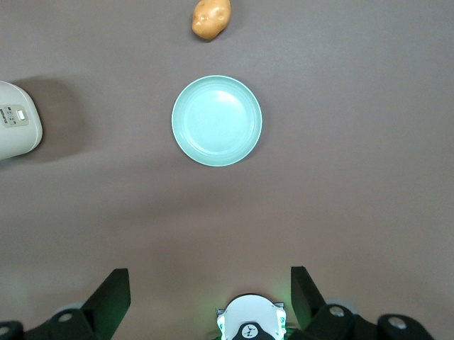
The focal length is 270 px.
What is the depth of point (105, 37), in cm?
58.1
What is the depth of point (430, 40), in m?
0.57
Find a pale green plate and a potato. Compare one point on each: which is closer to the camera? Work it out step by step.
Pale green plate: pixel (217, 121), depth ≈ 61.3 cm
Potato: pixel (211, 18), depth ≈ 52.1 cm
Depths: 52.1 < 61.3
Closer: potato
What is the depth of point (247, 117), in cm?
60.8
